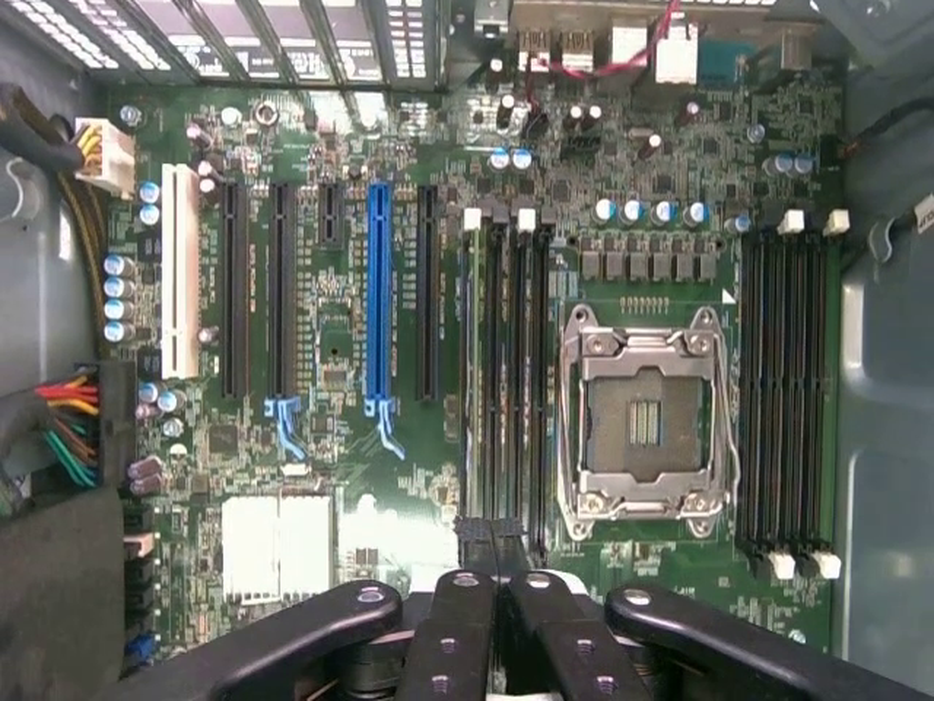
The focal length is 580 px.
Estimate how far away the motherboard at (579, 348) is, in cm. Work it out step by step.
True span ≈ 31.8 cm
Edges: (113, 352), (837, 346)
Span in pixels = sqrt((837 - 113)^2 + (352 - 346)^2) = 724 px
Depth = focal length * true span / span in pixels = 580 * 31.8 / 724 = 25.5 cm
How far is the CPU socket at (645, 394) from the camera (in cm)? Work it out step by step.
True span ≈ 8.2 cm
Edges: (644, 329), (649, 517)
Span in pixels = sqrt((649 - 644)^2 + (517 - 329)^2) = 188 px
Depth = focal length * true span / span in pixels = 580 * 8.2 / 188 = 25.3 cm
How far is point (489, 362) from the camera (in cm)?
24.9
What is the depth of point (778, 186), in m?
0.26
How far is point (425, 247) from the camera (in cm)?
24.4
